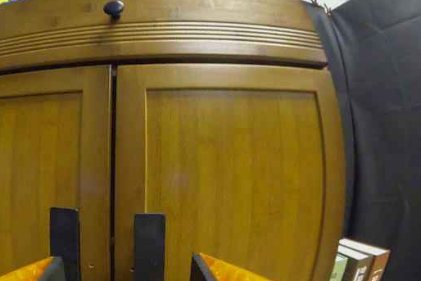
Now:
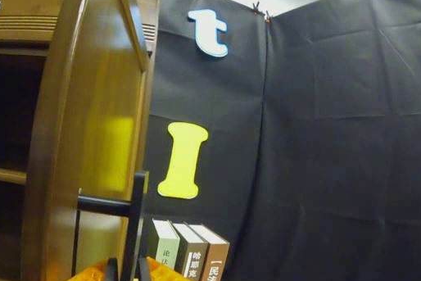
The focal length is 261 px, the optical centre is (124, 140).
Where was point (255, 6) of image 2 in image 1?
[314, 1]
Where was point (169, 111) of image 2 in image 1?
hidden
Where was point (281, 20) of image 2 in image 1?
[342, 12]
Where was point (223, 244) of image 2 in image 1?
[383, 254]
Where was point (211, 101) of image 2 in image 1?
hidden
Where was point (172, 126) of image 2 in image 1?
hidden
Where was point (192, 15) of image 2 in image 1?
hidden
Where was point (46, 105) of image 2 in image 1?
moved
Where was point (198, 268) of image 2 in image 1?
out of view
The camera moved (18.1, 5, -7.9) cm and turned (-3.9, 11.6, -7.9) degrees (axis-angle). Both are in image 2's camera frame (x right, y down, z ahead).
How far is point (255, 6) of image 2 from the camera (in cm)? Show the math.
In image 1: (314, 1)
Lens distortion: too large to triangulate
Depth by eye: about 106.9 cm
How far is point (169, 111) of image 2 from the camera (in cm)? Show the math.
In image 1: hidden, so can't triangulate
Depth by eye: about 93.8 cm
